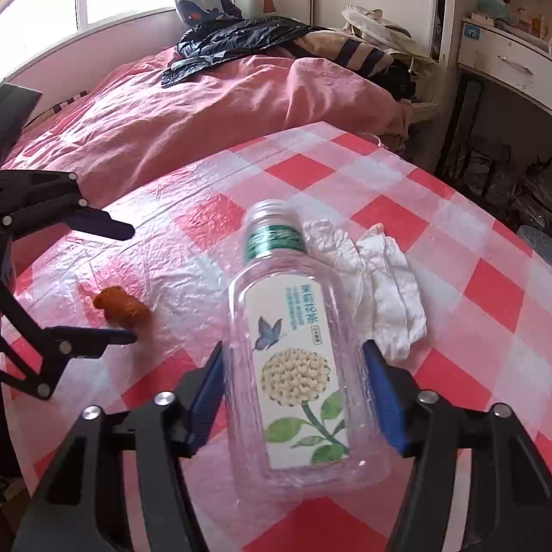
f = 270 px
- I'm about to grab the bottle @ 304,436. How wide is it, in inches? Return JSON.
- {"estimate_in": 2.0}
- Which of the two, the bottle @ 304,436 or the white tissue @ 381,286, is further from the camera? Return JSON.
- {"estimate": "white tissue"}
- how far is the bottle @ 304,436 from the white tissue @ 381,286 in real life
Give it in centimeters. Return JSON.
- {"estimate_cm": 11.8}
